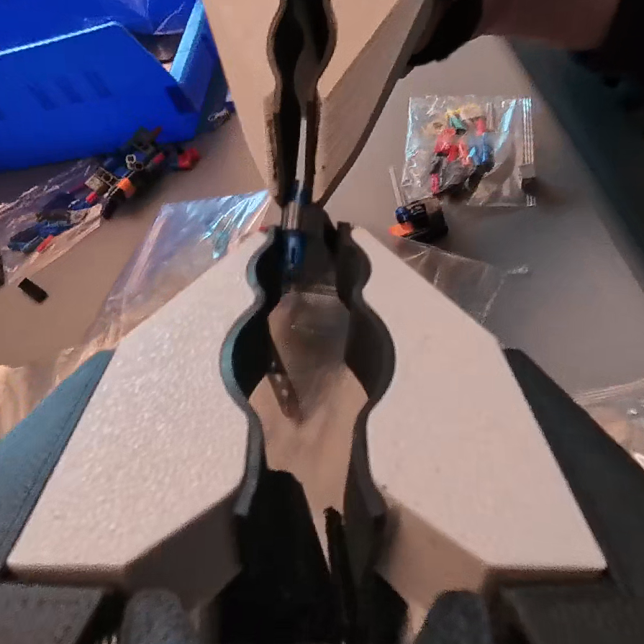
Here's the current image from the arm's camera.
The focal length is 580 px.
How far back from the lens is the spot at pixel [1, 21] in millimeters? Number only.
555
Along the viewing direction, how far away is the spot at pixel [87, 532] in millimeters? Number only.
67
What distance separates the spot at pixel [230, 432] from the camera in millimeters? Number only.
80
Work out how far the spot at pixel [626, 9] is from the camera's viewpoint. Measure in millimeters. Number only.
262
Taking depth into account, what's the distance between the spot at pixel [395, 444] and the spot at pixel [230, 432] in millimeters? Number only.
22
Which has the larger depth value, the spot at pixel [593, 158] or the spot at pixel [455, 94]?
spot at pixel [455, 94]
Distance of the spot at pixel [395, 444] from the lens in millimeters? Number only.
79
Distance, the spot at pixel [87, 532] to the spot at pixel [626, 9] in millimeters? Number only.
307
